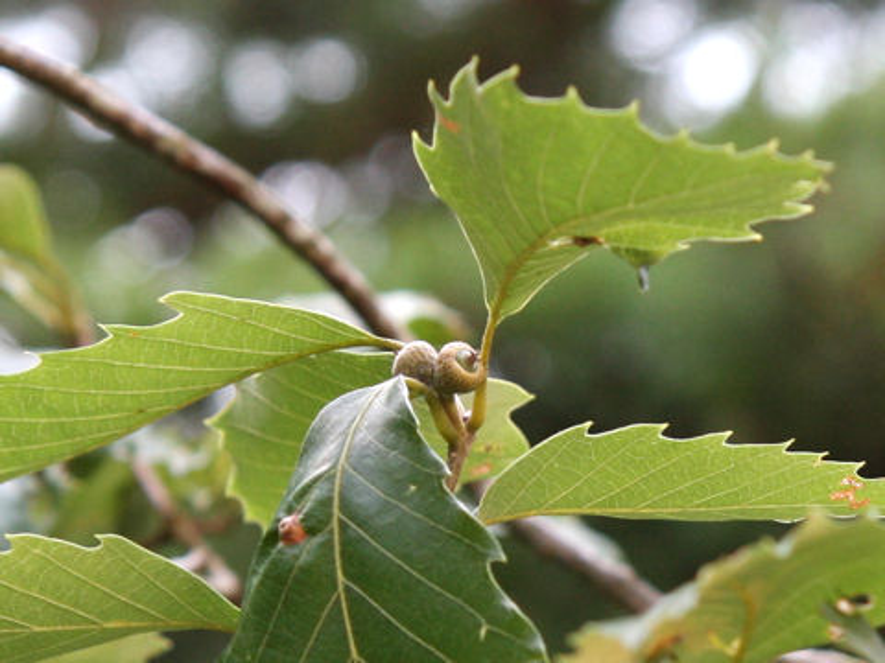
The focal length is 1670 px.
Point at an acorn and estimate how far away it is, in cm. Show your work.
Position in the image: (458, 369)
Opposite edges: (448, 393), (467, 345)
Span in the image = sqrt((467 - 448)^2 + (393 - 345)^2) = 52 px
Physical span ≈ 1.1 cm
Distance = focal length * physical span / span in the image = 1670 * 1.1 / 52 = 35.3 cm
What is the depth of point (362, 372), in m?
0.375
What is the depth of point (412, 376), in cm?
34.5
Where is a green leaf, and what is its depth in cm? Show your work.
Position in the image: (589, 185)
Opposite edges: (423, 166), (817, 188)
Span in the image = sqrt((817 - 423)^2 + (188 - 166)^2) = 395 px
Physical span ≈ 7.4 cm
Distance = focal length * physical span / span in the image = 1670 * 7.4 / 395 = 31.3 cm
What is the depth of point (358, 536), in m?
0.320
